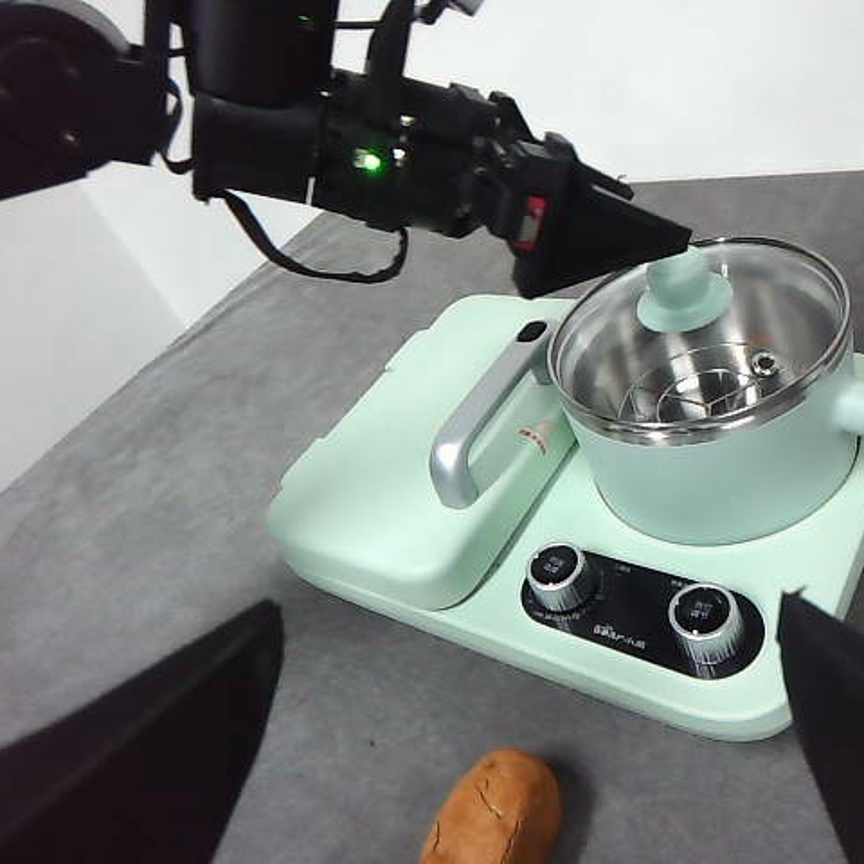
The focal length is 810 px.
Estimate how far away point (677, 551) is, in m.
0.44
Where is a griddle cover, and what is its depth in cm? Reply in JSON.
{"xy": [398, 495], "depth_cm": 50.0}
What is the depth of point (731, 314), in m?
0.43
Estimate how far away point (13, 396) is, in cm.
141.9
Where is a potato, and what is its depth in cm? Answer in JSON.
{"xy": [494, 812], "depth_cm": 37.9}
